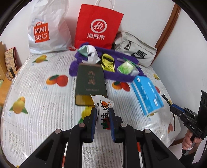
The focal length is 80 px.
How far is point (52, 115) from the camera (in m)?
0.176
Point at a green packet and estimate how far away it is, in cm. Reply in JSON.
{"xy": [125, 67], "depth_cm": 34.0}
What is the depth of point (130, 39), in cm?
39.4
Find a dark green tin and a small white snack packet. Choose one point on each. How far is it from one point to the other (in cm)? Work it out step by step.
Dark green tin: pixel (90, 82), depth ≈ 19.7 cm
Small white snack packet: pixel (103, 107), depth ≈ 11.7 cm
Offset across the image ≈ 5.3 cm
Depth offset = 19.7 - 11.7 = 8.0 cm
Straight-line distance = √(offset across the image² + depth offset²) = √(5.3² + 8.0²) = 9.6 cm
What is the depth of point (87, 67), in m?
0.229
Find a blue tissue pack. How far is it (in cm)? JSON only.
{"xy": [147, 93], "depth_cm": 25.6}
